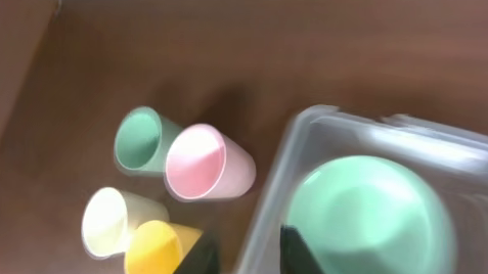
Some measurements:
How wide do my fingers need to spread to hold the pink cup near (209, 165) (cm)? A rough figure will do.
10 cm
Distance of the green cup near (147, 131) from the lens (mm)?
420 mm
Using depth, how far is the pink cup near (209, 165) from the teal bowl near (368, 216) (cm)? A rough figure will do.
18 cm
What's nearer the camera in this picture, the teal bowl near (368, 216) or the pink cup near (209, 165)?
the teal bowl
